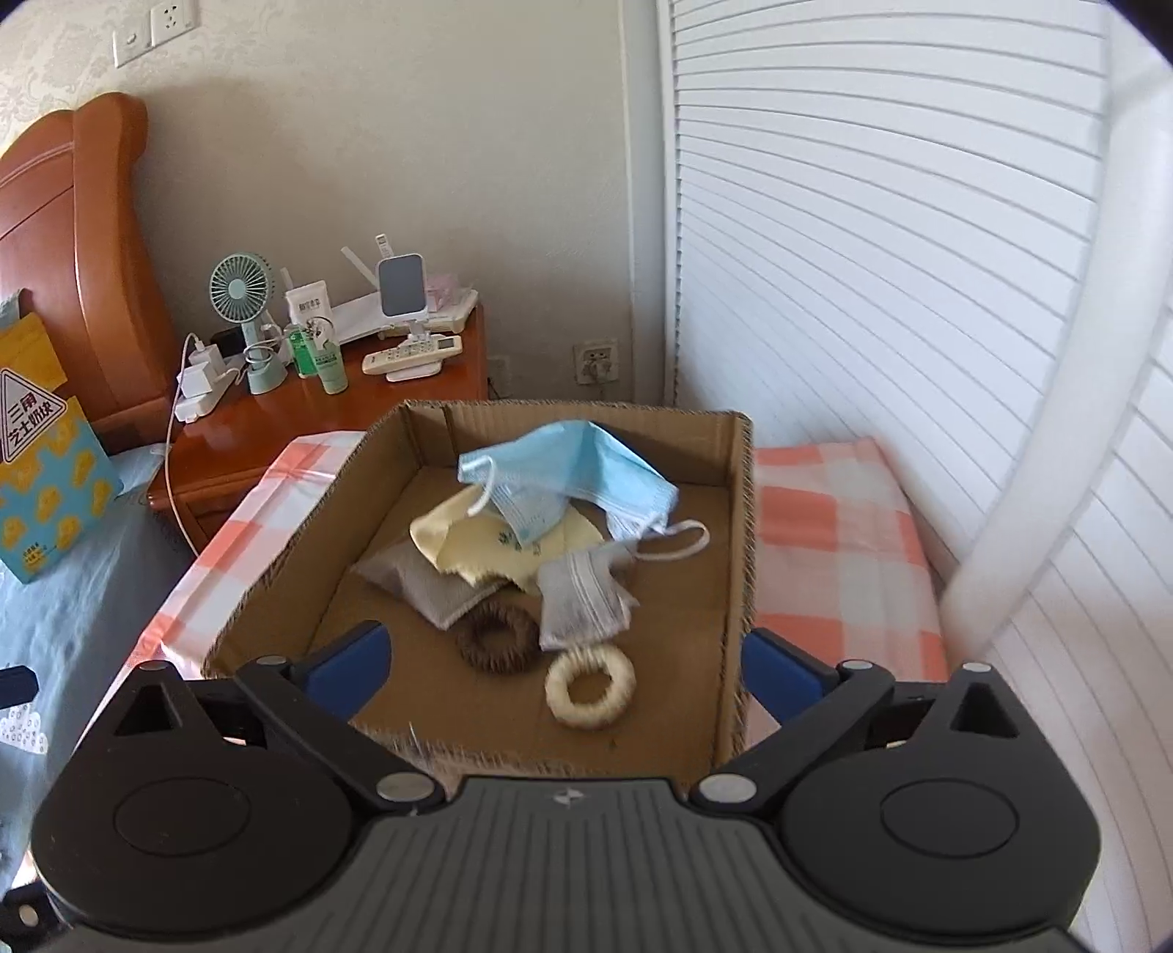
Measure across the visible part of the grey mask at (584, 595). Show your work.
True span ≈ 4.6 cm
Edge pixels: (542, 598), (629, 592)
Span in pixels = √((629 − 542)² + (598 − 592)²) = 87 px
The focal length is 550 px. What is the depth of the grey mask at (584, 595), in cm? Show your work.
Depth = focal length × true span ÷ span in pixels = 550 × 4.6 ÷ 87 = 29.1 cm
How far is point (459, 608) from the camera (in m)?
0.29
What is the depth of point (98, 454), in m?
0.56
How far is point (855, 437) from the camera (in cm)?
45.1
